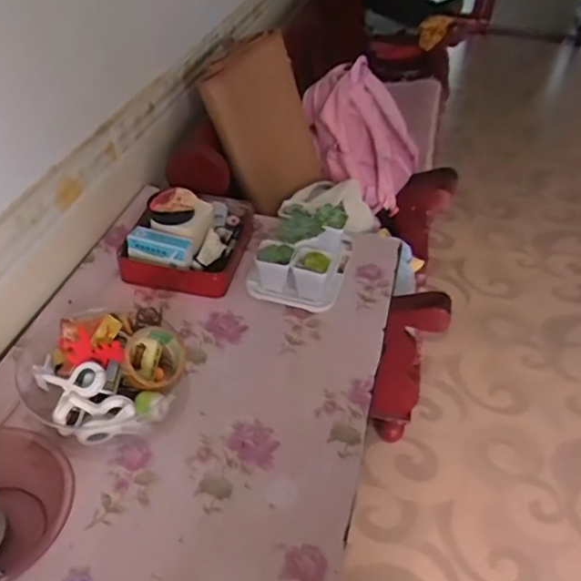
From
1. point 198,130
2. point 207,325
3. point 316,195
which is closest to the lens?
point 207,325

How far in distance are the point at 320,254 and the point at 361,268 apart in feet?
0.405

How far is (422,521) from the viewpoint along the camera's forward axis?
1538mm

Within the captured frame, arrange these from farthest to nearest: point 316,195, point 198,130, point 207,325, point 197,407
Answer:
point 316,195, point 198,130, point 207,325, point 197,407

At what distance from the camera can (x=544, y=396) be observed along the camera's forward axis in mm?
1883

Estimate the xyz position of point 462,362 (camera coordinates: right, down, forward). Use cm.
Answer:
(58.0, 24.5, 201.6)

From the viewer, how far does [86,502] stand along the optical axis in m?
0.771

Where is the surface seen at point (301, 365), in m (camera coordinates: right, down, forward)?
(0.019, 0.126, 0.987)

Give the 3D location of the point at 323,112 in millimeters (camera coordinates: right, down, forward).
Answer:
(89, -480, 1628)

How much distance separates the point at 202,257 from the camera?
1125 mm

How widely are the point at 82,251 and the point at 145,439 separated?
1.392 feet

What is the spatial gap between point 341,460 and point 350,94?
1135 mm

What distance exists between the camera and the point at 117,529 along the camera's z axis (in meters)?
0.750

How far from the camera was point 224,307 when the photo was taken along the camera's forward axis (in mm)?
1072

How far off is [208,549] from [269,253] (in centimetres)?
52.1

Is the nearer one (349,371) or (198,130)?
(349,371)

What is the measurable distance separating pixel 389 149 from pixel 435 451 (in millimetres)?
901

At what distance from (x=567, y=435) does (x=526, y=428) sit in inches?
4.53

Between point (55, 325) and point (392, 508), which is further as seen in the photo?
point (392, 508)

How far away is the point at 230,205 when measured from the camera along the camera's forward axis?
4.078ft

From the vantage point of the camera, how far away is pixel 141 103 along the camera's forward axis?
124.2 cm

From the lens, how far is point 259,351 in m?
1.007

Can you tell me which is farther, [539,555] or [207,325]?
[539,555]
